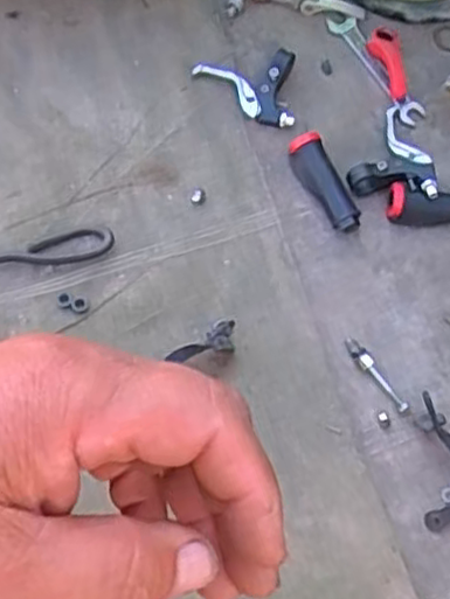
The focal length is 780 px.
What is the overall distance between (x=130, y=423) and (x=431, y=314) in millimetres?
585

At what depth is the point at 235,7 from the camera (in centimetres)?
81.2

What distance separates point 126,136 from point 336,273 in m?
0.25

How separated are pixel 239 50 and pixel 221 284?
257 mm

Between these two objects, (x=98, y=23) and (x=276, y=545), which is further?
(x=98, y=23)

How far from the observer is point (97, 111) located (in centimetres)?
78.8

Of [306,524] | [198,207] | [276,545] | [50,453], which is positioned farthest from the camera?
[198,207]

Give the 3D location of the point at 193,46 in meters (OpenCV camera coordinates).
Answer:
(-0.033, -0.268, 0.806)

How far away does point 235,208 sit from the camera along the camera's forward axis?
768 millimetres

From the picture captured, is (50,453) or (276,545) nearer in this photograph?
(50,453)

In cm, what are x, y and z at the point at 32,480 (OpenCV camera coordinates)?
(-4.7, 4.3, 19.2)

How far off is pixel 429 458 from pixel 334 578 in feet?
0.43

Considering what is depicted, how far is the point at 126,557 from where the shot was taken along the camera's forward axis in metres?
0.20

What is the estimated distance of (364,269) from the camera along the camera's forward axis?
74.9cm

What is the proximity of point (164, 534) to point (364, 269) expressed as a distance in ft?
1.85

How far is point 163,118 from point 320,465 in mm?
369

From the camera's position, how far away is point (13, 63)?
2.642ft

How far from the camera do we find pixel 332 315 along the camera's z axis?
2.411 ft

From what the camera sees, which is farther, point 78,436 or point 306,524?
point 306,524

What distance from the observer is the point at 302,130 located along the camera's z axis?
0.78 metres

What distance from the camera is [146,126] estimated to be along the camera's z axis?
779 mm

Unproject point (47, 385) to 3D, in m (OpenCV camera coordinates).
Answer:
(-0.044, 0.021, 0.194)

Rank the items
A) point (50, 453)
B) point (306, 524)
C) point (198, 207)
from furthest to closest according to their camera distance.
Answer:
point (198, 207) → point (306, 524) → point (50, 453)
